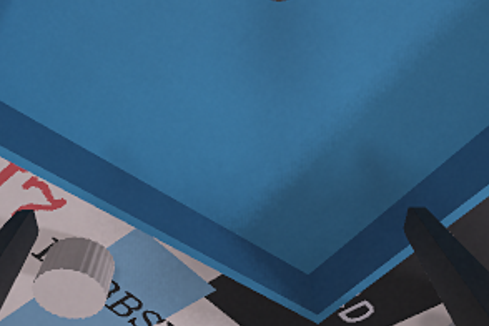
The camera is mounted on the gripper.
Q1. Is the cap near 74,278 within 2 inches of the gripper's line of approach? True or false?
A1. False.

Q2. What lateral and vertical jog brings the TCP onto the line toward the tray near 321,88?
A2. 1.8 inches right; 0.4 inches up.

Q3. Would the gripper still be short of the tray after advancing 7.1 inches in the direction it points? True or false?
A3. False.

